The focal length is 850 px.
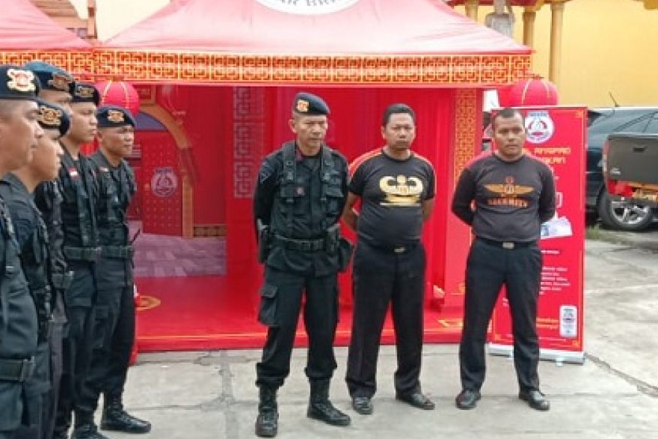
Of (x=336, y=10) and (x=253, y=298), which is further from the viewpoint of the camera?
(x=253, y=298)

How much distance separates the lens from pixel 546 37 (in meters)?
20.9

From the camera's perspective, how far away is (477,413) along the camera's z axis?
5.14 m

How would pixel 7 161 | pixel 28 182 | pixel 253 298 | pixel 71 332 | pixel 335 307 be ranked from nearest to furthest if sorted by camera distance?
1. pixel 7 161
2. pixel 28 182
3. pixel 71 332
4. pixel 335 307
5. pixel 253 298

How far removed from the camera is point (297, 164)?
4770 millimetres

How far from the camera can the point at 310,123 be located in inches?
182

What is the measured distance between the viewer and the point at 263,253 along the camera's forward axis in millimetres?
4771

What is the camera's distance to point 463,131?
7.34m

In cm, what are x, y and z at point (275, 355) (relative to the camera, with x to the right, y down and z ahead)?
(-30, 76, 471)

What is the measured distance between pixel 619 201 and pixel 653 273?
269 centimetres

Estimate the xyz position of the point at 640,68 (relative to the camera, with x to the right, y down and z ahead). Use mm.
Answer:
(7758, -3763, 21511)

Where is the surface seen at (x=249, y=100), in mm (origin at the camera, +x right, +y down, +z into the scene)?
(-825, -1230, 8751)

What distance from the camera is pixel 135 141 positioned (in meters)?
9.46

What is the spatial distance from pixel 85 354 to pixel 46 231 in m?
1.00

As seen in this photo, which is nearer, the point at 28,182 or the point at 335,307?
the point at 28,182

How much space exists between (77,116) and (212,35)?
87.3 inches

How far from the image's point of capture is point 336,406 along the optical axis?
5.21m

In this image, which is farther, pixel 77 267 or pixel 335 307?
pixel 335 307

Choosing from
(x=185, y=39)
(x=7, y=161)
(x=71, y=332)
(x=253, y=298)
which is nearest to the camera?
(x=7, y=161)

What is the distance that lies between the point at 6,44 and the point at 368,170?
8.27ft

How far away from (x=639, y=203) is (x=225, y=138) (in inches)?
231

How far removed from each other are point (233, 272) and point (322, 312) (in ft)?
14.7

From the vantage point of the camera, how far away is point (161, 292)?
824 centimetres
